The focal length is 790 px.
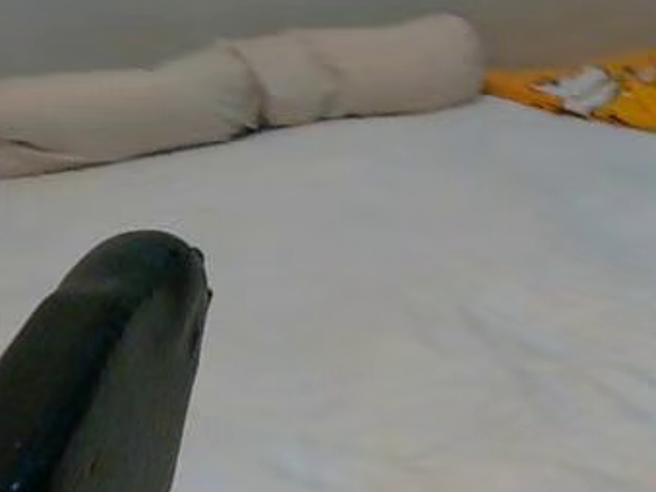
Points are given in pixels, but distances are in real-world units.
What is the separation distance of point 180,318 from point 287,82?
1.037m

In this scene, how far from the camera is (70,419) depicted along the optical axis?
6.6 centimetres

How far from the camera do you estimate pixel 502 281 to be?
59.1 cm

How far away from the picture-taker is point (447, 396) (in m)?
0.463

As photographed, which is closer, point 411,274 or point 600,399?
point 600,399

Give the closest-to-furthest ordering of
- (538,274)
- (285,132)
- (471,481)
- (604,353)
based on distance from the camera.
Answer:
(471,481), (604,353), (538,274), (285,132)

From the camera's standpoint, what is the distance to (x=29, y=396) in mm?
67

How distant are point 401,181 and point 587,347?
38.9 cm

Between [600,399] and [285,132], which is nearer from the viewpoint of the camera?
[600,399]

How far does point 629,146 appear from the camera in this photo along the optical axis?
86.7 centimetres

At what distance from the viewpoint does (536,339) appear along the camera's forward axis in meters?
0.507

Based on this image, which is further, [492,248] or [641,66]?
[641,66]

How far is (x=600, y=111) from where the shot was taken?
0.984 m

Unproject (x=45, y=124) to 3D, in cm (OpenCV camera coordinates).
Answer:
(-35.3, -15.3, 101.2)

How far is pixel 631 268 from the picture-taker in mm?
584

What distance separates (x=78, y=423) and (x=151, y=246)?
34 mm

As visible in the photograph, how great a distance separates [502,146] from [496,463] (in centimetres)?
57.8

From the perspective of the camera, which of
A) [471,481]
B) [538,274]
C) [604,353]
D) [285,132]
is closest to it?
[471,481]

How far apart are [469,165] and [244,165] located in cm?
27.4

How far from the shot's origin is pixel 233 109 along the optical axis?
1.083 meters

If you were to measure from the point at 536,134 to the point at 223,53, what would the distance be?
0.457 meters

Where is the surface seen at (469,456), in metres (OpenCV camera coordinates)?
(0.074, 0.109, 0.408)

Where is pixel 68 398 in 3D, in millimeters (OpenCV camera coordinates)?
(-21, 12, 67)
